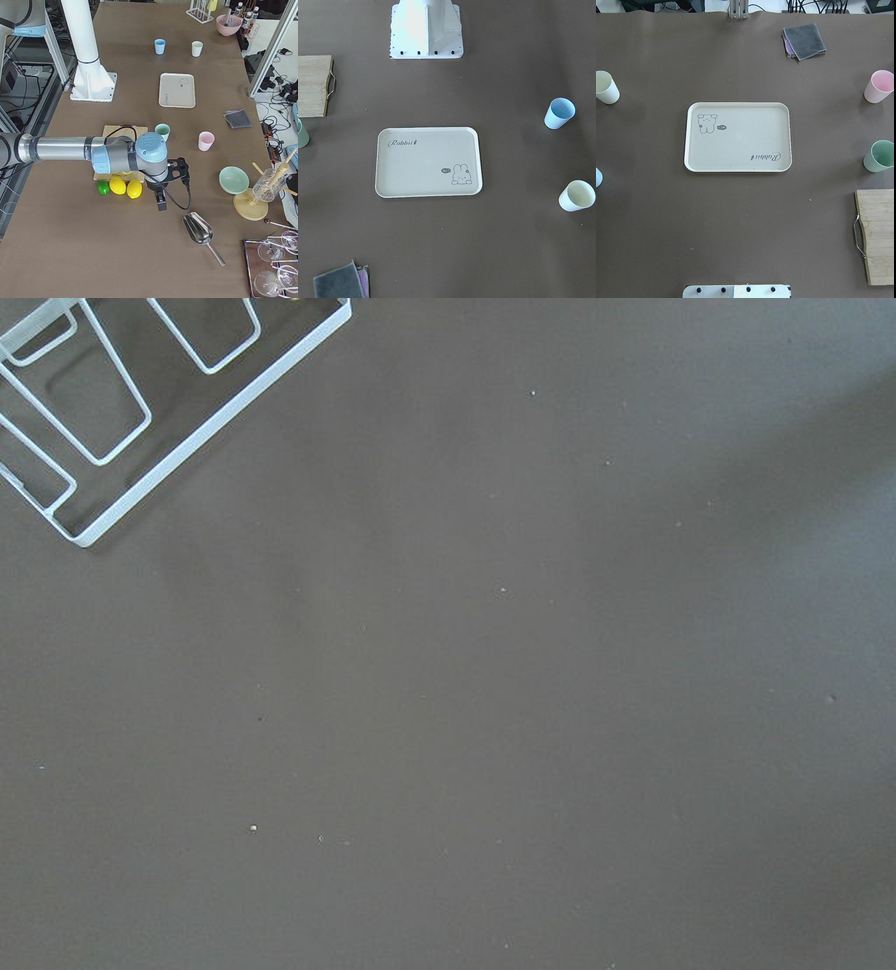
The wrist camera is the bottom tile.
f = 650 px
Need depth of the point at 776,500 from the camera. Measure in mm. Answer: 421
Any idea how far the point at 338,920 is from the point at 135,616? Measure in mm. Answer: 212
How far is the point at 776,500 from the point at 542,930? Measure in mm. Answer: 305
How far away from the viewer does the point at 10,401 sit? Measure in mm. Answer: 400
